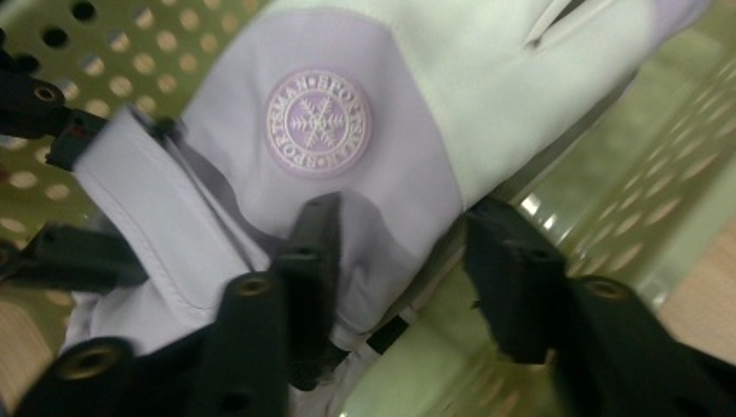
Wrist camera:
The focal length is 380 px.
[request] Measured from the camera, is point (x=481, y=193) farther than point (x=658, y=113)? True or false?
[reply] false
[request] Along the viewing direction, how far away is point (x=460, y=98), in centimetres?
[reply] about 10.8 cm
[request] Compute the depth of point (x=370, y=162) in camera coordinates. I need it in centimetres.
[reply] about 9.3 cm
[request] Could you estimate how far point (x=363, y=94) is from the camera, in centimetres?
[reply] about 10.1 cm
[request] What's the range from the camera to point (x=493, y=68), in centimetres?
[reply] about 10.8 cm
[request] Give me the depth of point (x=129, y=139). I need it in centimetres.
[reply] about 9.3 cm
